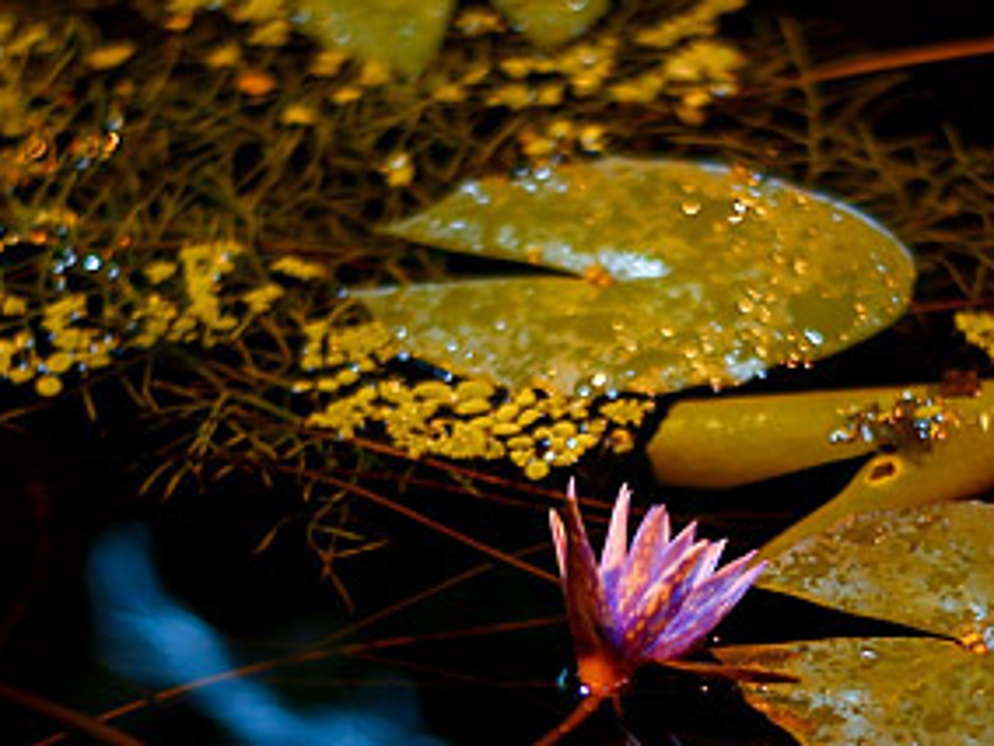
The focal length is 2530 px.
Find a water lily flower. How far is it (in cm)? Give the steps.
Location: (642, 593)
Opposite edges: (568, 604), (761, 565)
Apparent span = √((761 - 568)² + (604 - 565)²) = 197 px
Physical span ≈ 6.3 cm
Depth = focal length · physical span / apparent span = 2530 · 6.3 / 197 = 80.9 cm
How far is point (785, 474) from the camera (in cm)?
90.6
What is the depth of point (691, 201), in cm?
100.2
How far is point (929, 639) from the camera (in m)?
0.826
